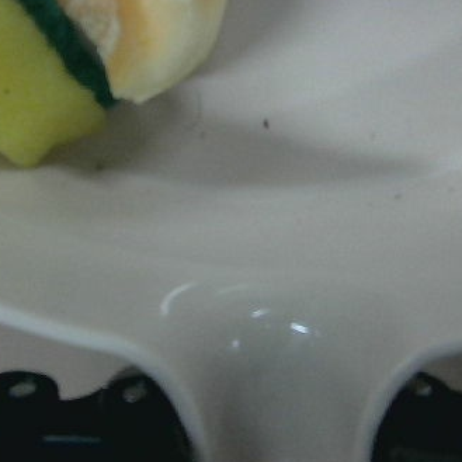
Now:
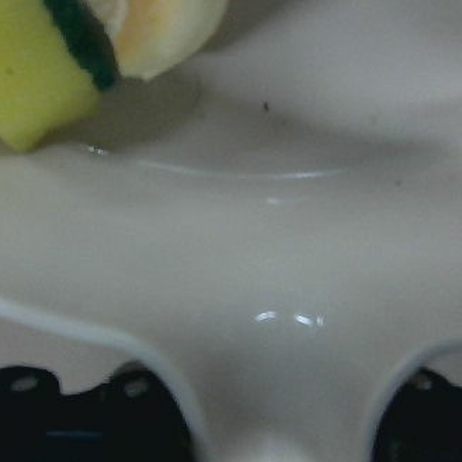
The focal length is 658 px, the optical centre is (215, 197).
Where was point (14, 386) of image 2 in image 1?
on the gripper
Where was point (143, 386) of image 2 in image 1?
on the gripper
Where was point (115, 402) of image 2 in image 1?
on the gripper
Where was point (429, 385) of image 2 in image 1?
on the gripper
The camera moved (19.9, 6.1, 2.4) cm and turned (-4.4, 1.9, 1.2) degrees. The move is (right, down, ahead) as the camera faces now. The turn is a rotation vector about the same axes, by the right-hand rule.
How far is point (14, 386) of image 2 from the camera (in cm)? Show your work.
Match in image 1: it moves with the camera, so can't triangulate
Estimated depth ≈ 10.7 cm
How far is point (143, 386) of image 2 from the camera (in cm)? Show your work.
Match in image 1: it moves with the camera, so can't triangulate
Estimated depth ≈ 11.1 cm
